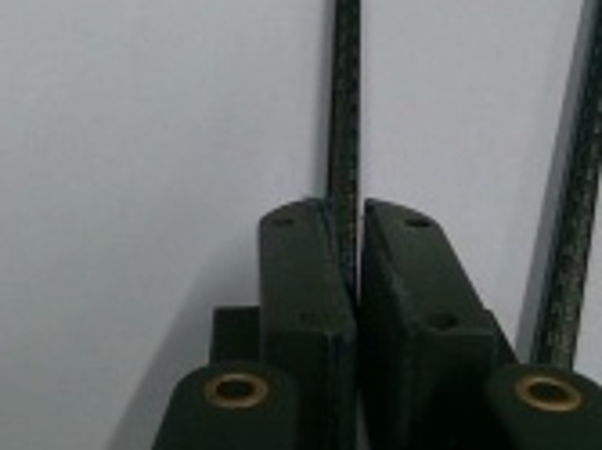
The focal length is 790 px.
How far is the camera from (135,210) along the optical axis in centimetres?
12.1

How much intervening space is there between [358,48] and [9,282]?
0.235 feet

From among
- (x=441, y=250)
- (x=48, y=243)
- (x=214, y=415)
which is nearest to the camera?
(x=214, y=415)

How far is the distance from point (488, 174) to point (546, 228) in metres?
0.013

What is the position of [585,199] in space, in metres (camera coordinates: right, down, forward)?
(0.046, -0.004, 0.128)

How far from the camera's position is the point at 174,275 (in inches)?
4.59

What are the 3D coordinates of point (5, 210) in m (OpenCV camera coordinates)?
(-0.046, -0.002, 0.120)

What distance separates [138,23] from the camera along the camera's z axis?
0.459 ft

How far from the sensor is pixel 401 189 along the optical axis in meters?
0.127

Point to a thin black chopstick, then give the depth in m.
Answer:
[344,1], 0.144 m

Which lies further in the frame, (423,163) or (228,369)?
(423,163)

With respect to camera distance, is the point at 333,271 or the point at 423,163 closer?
the point at 333,271

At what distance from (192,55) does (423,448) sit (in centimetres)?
8.4

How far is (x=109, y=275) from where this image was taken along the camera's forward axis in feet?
0.379

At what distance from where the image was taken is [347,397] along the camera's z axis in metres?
0.079

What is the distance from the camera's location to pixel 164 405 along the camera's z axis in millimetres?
107

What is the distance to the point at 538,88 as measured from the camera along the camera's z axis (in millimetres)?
139

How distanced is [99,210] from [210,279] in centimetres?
2.1
